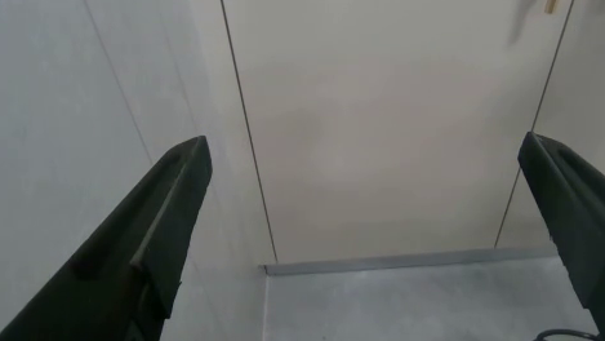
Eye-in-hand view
Input: Please determine how far apart pixel <410, 252> and pixel <423, 171> are.
[A] 0.359 m
[B] 1.184 m
[C] 0.197 m
[D] 0.652 m
Output: C
Input: Measure pixel <44, 234> to pixel <19, 216>, straight line.
[A] 0.018 m
[B] 0.039 m
Output: A
Input: Check the photo: how much farther is pixel <437, 239> than pixel <297, 10>?
[A] 0.171 m
[B] 0.268 m
Output: B
Input: pixel <156, 14> vs pixel <44, 234>, which is further away
[A] pixel <44, 234>
[B] pixel <156, 14>
Output: B
Input: Q: distance between pixel <297, 10> and pixel <156, 14>?
[A] 0.170 m
[B] 0.085 m
[C] 0.021 m
[D] 0.042 m
Output: A
